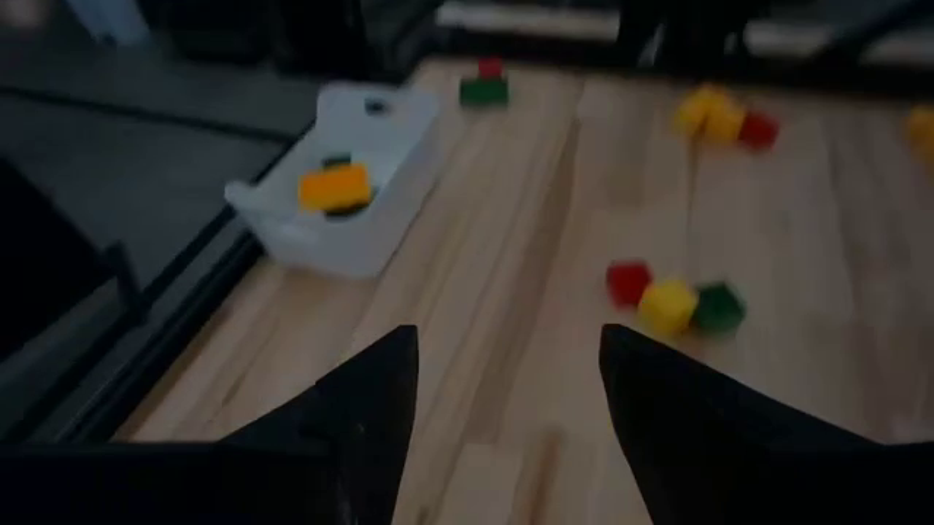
I need the approach-axis distance from the fingertips to the small yellow block at (669, 298). Roughly is fine. -> 0.24 m
Is the small yellow block at (669, 298) to the gripper's left or to its right? -> right
